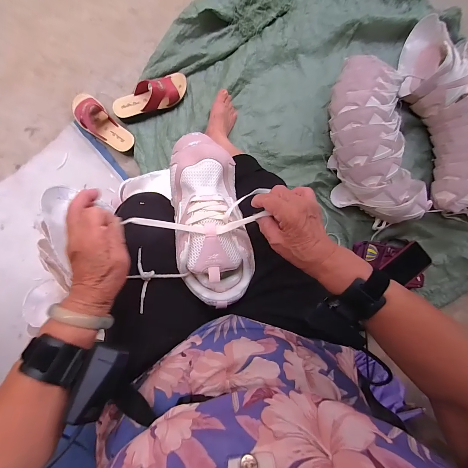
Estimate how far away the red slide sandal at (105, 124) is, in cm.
76.2
